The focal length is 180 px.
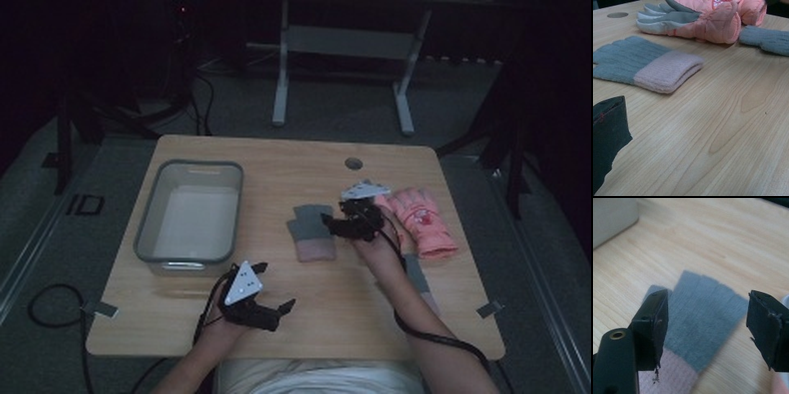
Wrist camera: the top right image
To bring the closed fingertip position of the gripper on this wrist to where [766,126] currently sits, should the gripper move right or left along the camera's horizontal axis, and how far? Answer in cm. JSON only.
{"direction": "right", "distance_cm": 5.9}

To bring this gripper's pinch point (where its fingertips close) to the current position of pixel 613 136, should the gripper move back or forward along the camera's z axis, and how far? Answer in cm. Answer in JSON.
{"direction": "back", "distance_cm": 3.2}

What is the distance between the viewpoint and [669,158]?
0.141 meters

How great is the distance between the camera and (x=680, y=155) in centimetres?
14.3

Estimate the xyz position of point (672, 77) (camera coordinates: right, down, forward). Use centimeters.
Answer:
(-2.1, -2.3, 20.4)

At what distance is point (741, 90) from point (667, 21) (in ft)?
0.614

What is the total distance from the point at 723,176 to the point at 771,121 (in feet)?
0.252

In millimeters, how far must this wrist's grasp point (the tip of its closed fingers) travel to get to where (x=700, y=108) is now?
70

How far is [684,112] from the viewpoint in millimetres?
180

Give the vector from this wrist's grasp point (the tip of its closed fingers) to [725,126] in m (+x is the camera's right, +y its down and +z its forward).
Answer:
(0.020, 0.020, 0.052)

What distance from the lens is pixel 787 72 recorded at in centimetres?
23.9

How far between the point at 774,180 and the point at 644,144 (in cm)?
10.5

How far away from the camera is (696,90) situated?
0.681ft

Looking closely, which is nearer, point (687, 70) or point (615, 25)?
point (687, 70)

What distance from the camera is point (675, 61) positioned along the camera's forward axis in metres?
0.228

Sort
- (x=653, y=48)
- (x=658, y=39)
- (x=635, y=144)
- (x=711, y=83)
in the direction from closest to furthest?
(x=635, y=144)
(x=711, y=83)
(x=653, y=48)
(x=658, y=39)

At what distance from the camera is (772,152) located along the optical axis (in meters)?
0.145

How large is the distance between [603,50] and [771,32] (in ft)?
0.930

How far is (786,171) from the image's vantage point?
0.132 meters

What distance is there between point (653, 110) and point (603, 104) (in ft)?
0.331

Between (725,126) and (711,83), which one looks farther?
(711,83)

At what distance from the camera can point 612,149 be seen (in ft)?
0.262

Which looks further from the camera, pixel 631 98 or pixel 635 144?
pixel 631 98

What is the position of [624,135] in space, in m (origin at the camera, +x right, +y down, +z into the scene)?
(-0.034, 0.019, 0.090)

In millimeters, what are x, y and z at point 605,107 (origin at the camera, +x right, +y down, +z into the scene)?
(-38, 4, 79)

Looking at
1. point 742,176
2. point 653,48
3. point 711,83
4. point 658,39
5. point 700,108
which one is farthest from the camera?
point 658,39

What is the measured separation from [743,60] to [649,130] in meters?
0.177
